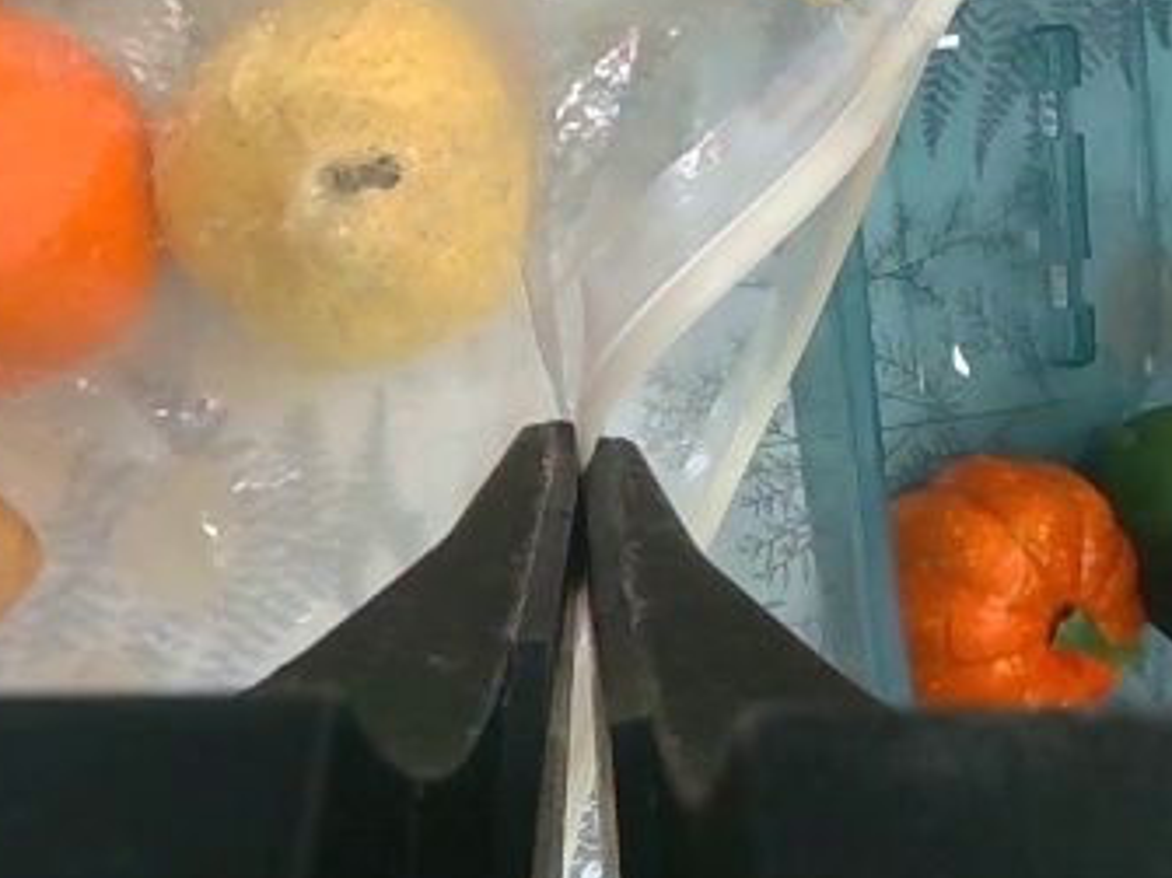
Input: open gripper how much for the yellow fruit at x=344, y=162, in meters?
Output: 0.068
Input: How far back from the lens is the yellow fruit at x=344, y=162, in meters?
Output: 0.238
